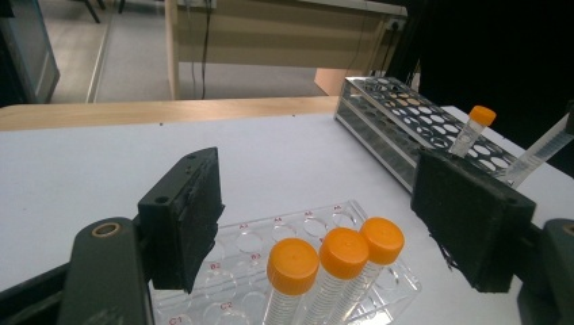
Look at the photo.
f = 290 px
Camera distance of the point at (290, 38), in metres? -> The camera is 1.58 m from the point at (290, 38).
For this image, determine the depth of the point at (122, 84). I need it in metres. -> 1.92 m from the camera.
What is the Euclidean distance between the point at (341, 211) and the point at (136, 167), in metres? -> Around 0.23 m, point to point.
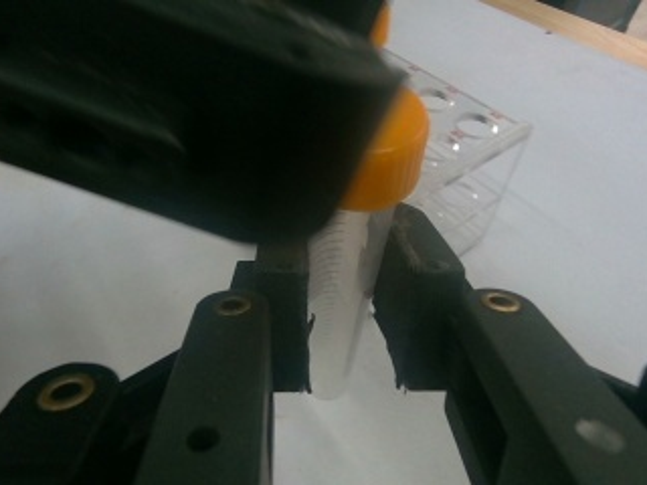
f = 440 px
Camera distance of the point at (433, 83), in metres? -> The camera is 0.21 m from the point at (433, 83).
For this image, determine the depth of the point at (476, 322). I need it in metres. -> 0.07 m from the camera.
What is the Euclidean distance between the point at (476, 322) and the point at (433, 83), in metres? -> Around 0.16 m, point to point.
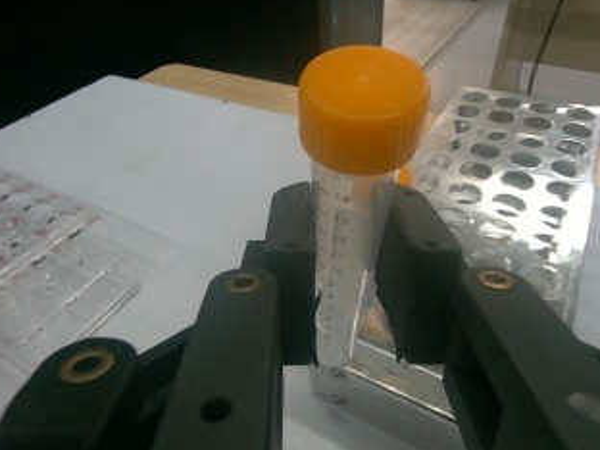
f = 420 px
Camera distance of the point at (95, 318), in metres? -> The camera is 0.28 m from the point at (95, 318).
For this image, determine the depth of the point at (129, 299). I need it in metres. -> 0.29 m from the camera.
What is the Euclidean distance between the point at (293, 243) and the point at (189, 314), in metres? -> Around 0.22 m, point to point.
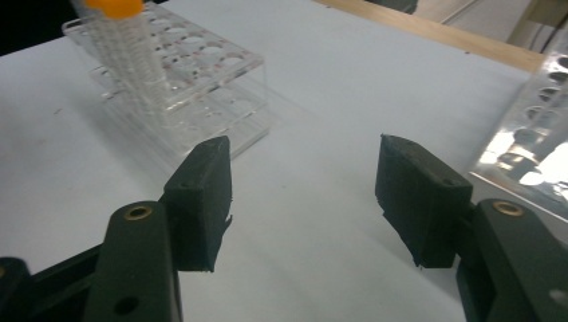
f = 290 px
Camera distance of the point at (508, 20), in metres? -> The camera is 1.97 m from the point at (508, 20).
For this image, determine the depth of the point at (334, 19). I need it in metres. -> 0.40 m from the camera.
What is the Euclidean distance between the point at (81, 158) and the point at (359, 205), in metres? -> Around 0.22 m, point to point.
